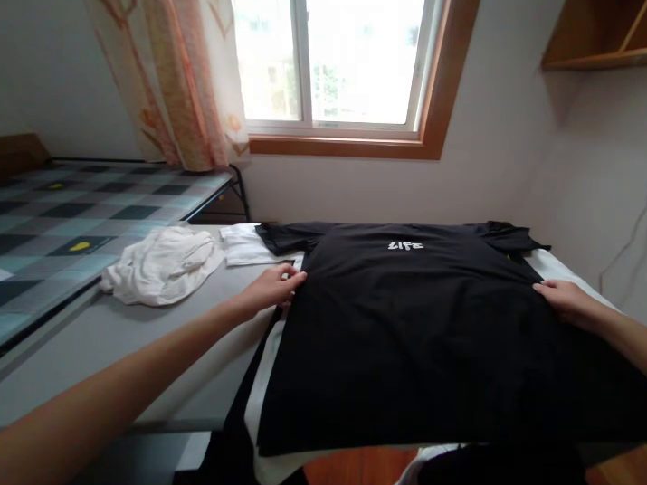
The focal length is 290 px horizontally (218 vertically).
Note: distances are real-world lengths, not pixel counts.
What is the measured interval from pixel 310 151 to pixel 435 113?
0.59m

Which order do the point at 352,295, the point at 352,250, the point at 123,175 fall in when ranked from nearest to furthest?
the point at 352,295 → the point at 352,250 → the point at 123,175

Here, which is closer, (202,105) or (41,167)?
(202,105)

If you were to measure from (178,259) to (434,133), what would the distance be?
44.97 inches

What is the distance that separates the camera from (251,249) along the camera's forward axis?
62.0cm

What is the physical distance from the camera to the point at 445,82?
3.239ft

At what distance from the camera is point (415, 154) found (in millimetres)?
1201

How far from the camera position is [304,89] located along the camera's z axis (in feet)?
3.71

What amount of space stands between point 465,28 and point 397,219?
101.4 centimetres

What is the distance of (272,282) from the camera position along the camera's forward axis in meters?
0.42

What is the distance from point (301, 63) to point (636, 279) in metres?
1.59

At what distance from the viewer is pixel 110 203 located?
1.05 metres

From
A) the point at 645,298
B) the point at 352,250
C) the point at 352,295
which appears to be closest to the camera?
the point at 352,295

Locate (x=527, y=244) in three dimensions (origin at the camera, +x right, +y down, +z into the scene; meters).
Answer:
(0.431, 0.008, 0.556)

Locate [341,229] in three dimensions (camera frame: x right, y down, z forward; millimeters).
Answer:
(46, -41, 662)

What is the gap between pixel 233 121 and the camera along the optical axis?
1185 millimetres

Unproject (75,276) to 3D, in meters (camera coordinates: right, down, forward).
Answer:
(-0.519, 0.089, 0.713)

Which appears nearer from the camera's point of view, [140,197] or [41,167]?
[140,197]

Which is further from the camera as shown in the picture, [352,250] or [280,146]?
[280,146]

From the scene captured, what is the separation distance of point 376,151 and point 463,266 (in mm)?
945

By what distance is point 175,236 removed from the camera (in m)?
0.62

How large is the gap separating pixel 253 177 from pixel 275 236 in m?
0.91

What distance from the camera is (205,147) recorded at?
45.82 inches
